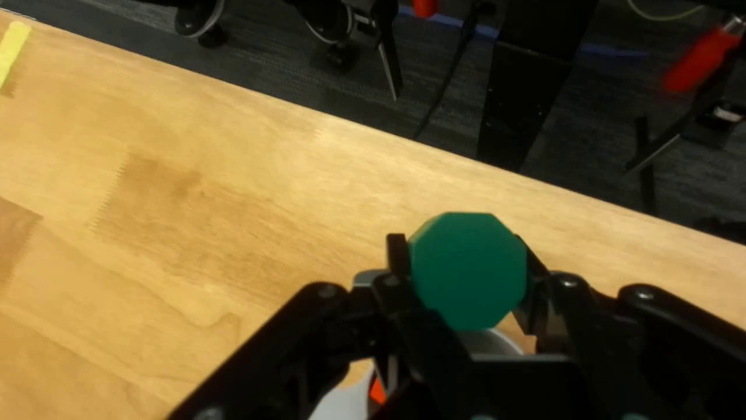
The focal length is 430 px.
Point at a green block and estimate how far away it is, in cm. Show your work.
Pixel: (467, 254)
Opposite edges: (467, 213), (467, 330)
Size in the image = 330 − 213 = 117 px
Physical size ≈ 3.9 cm
Distance from the camera = focal length × physical size / size in the image = 430 × 3.9 / 117 = 14.3 cm
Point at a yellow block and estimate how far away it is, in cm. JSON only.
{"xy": [19, 30], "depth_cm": 37.2}
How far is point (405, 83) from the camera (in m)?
1.118
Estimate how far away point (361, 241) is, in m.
0.282
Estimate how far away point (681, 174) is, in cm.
97.3
